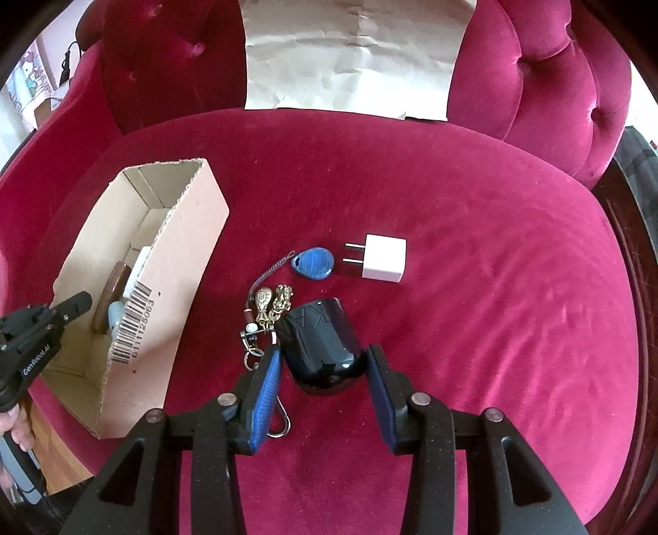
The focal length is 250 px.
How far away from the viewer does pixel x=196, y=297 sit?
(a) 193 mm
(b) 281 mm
a
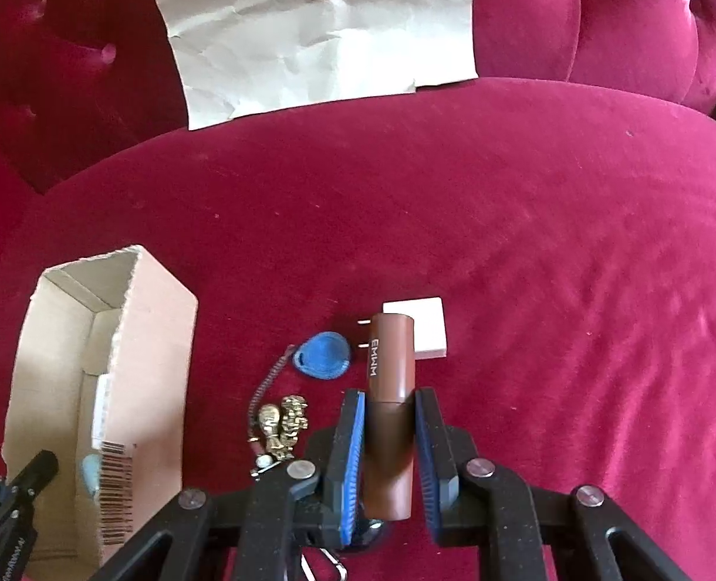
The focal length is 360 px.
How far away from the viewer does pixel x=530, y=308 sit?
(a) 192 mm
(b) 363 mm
a
